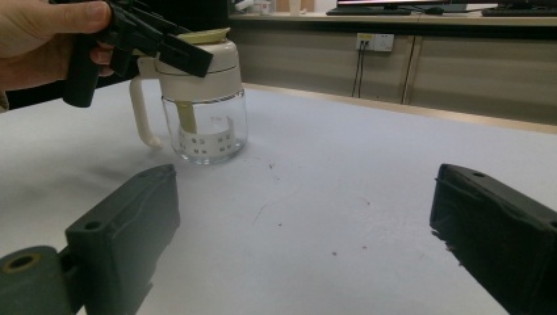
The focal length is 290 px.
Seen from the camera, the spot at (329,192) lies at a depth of 25.1 cm.
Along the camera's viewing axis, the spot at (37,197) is 25.4 cm out.
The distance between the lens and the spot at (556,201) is 23.4 cm.
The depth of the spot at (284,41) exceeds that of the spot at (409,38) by 25.1 cm.
